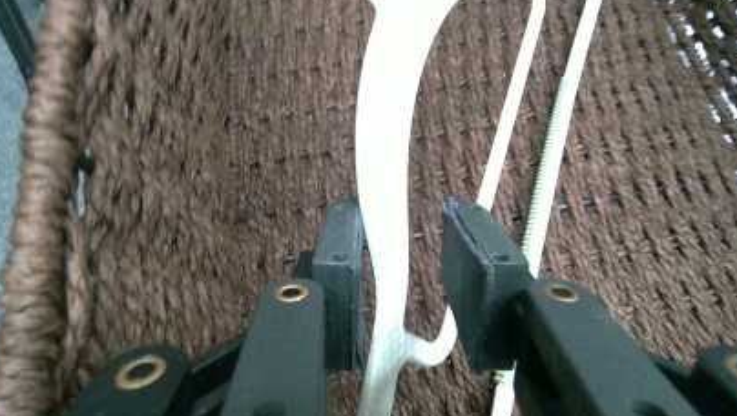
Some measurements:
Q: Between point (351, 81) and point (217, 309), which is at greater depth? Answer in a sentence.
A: Point (351, 81) is the more distant one.
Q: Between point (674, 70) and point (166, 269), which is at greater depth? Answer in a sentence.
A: Point (674, 70) is the more distant one.
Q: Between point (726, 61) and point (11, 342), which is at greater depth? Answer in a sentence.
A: Point (726, 61) is the more distant one.
